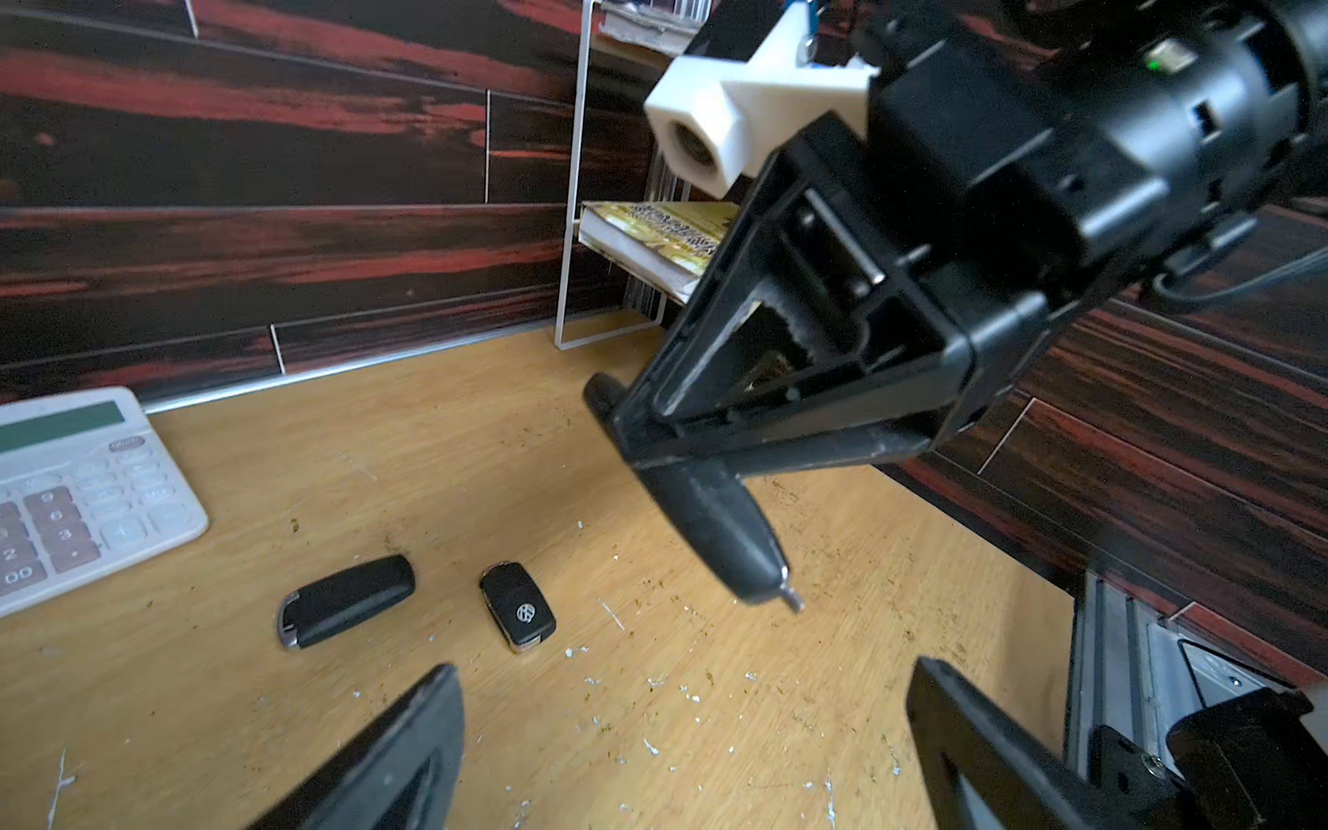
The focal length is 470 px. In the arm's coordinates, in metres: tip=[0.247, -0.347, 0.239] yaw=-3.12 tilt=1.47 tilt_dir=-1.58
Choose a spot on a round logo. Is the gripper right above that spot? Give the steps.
Round logo: at (523, 611)
Spot straight below the gripper: below the picture
Gap right in the picture: about -0.063 m
Gap up in the picture: about 0.156 m
Picture right, in the arm's axes = (cos(yaw), sin(yaw)) = (cos(-3.12), sin(-3.12)) = (-1.000, -0.022)
Picture up, in the arm's axes = (-sin(yaw), cos(yaw)) = (0.022, -1.000)
Move = gap right * picture right + gap up * picture up = -0.063 * (-1.000, -0.022) + 0.156 * (0.022, -1.000) = (0.066, -0.155) m
Target = tip + move = (0.247, -0.347) + (0.066, -0.155) = (0.313, -0.502) m
Length of the move = sqrt(0.066^2 + (-0.155)^2) = 0.168 m
Lined up (within 0.02 m)? 0.168 >= 0.02, so no
